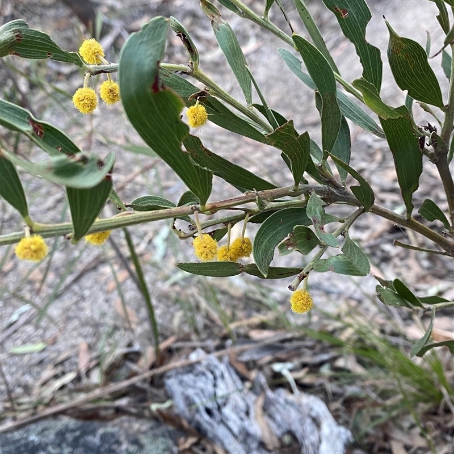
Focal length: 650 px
**Let me know the depth of the yellow flower ball @ x=32, y=248. Give it in millimeters. Just the number.**
186

**Along the viewing direction, how far away is the elongated green leaf @ x=158, y=105, in millimeters? Just the number.**
181

**I'm curious how wide the elongated green leaf @ x=158, y=105 is. Give it in millimeters. Just the number.**
15

**For the log: distance between the yellow flower ball @ x=32, y=248 and the elongated green leaf @ x=158, y=105, in millimeters? Just the number.**
54

